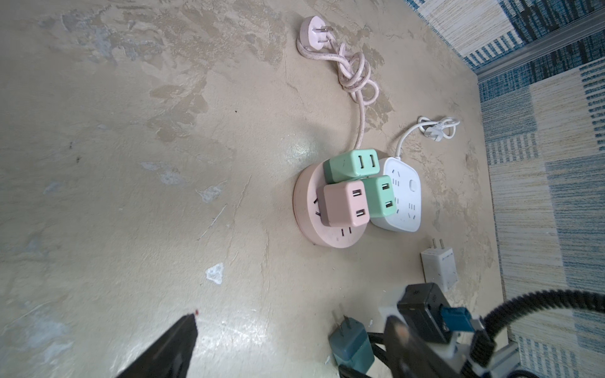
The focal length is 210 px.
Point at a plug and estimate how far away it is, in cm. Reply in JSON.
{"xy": [356, 164], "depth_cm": 20.7}
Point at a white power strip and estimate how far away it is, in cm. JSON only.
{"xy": [404, 221], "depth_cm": 31.1}
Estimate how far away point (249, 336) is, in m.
0.205
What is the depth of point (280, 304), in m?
0.226
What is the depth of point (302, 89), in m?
0.283
